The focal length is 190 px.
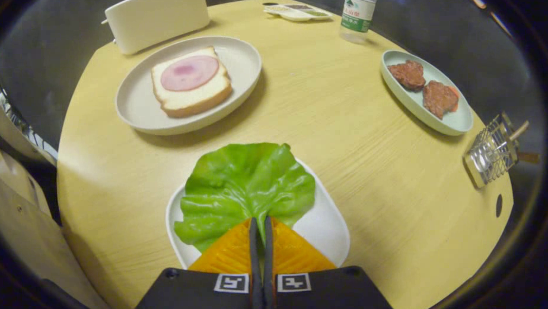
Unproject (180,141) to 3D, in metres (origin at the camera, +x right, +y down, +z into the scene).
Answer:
(-0.105, -0.017, 0.201)

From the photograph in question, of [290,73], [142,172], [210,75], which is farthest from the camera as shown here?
[290,73]

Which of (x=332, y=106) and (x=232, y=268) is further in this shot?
(x=332, y=106)

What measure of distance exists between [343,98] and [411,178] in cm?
14.9

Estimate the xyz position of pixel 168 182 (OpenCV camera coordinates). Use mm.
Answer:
(-107, 34, 175)

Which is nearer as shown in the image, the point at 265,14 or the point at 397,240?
the point at 397,240

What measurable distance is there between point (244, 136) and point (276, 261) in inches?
6.12

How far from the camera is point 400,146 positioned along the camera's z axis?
207 mm

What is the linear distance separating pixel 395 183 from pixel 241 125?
19.1cm

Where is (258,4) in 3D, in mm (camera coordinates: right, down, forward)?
(-43, -591, 473)

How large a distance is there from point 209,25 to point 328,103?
394 millimetres

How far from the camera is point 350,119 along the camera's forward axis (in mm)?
227

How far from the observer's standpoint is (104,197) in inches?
6.21

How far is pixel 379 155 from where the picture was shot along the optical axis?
0.661 feet

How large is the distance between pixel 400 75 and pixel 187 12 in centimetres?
44.0

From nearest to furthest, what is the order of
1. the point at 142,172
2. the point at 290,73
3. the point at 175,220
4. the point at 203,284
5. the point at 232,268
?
the point at 203,284
the point at 232,268
the point at 175,220
the point at 142,172
the point at 290,73

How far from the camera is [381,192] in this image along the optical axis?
180 mm

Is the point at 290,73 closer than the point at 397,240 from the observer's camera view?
No

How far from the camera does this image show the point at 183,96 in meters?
0.202

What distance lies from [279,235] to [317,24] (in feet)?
1.685

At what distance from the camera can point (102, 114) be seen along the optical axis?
0.219 metres

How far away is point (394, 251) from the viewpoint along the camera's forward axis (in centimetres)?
14.7

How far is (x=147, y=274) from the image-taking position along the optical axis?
124 millimetres
